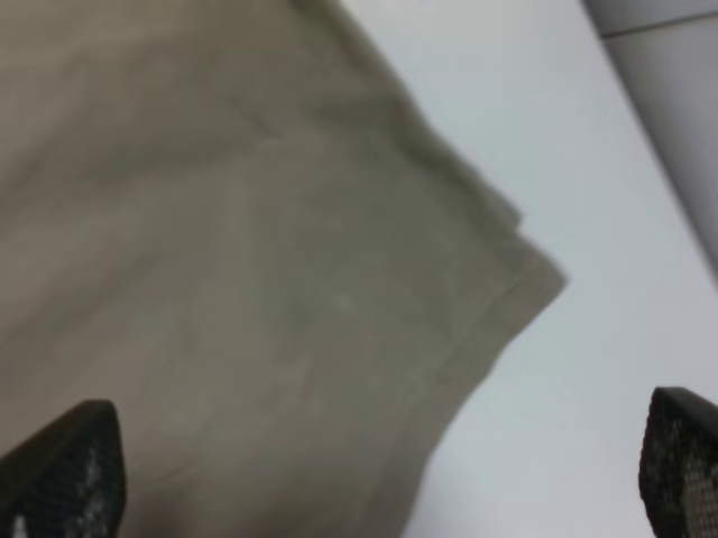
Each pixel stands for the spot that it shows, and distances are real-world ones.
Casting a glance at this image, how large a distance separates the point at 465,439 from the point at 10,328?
19.5cm

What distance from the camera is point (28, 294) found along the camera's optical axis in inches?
8.57

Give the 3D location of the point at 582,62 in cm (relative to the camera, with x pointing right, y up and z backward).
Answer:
(10.4, 9.7, -32.3)

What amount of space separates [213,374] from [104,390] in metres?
0.04

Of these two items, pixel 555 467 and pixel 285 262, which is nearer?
pixel 285 262

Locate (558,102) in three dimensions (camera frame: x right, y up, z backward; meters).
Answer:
(0.091, 0.077, -0.318)

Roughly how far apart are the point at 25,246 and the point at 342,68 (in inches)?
5.06

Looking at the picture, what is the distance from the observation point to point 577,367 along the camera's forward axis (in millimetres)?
346

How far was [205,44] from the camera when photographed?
233mm

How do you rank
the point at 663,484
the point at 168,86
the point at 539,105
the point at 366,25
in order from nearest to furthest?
1. the point at 663,484
2. the point at 168,86
3. the point at 366,25
4. the point at 539,105

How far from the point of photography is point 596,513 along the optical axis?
36.5 cm

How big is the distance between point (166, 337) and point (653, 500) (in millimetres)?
174

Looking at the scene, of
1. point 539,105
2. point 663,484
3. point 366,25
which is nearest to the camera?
point 663,484

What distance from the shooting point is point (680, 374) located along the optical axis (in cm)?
38.8

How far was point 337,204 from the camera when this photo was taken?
267 mm

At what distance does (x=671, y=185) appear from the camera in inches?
15.36

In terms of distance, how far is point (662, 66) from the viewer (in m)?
0.36

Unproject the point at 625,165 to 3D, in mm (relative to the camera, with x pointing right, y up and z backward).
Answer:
(133, 53, -346)

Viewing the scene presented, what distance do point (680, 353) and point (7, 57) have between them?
13.92 inches

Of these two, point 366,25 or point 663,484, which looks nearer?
point 663,484

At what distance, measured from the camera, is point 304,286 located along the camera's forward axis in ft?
0.87

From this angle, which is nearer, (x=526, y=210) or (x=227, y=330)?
(x=227, y=330)

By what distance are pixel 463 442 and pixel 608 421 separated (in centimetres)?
9.5
